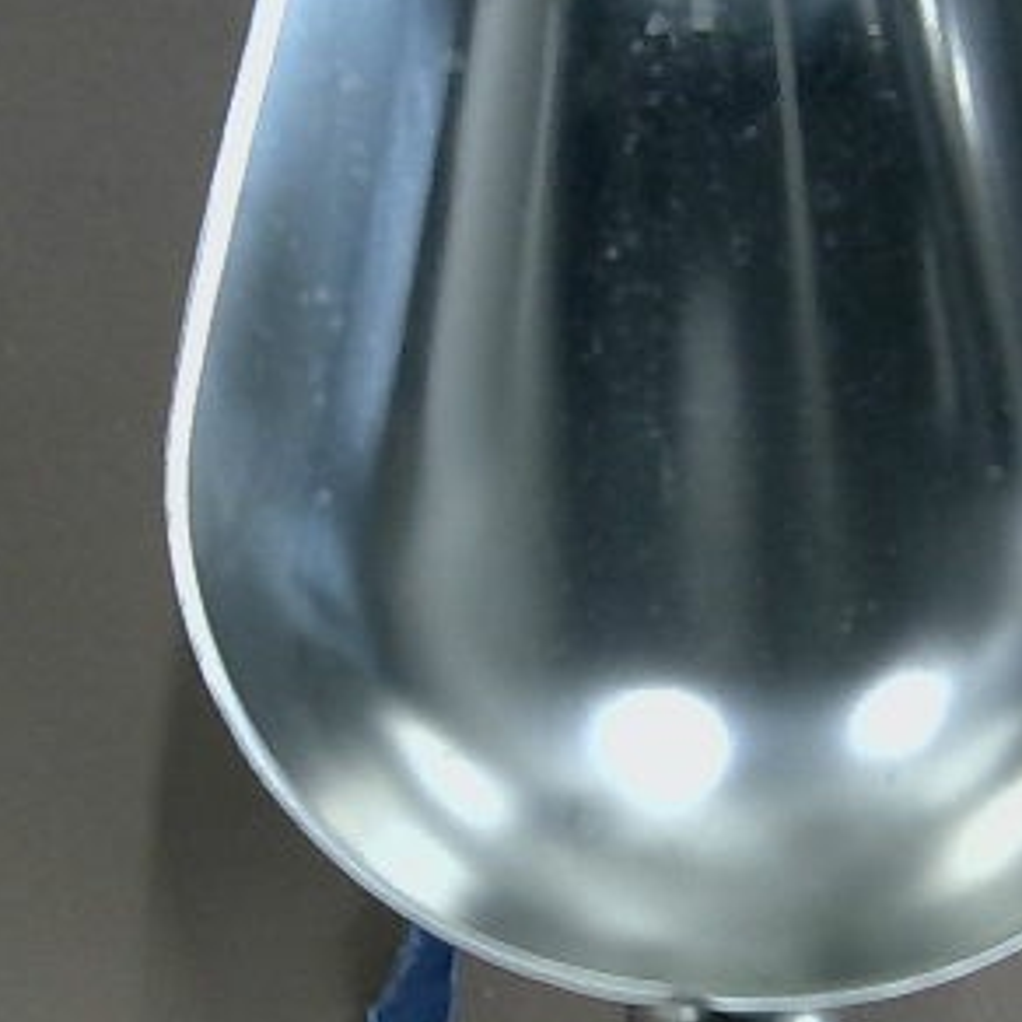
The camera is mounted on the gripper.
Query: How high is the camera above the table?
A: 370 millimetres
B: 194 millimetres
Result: B
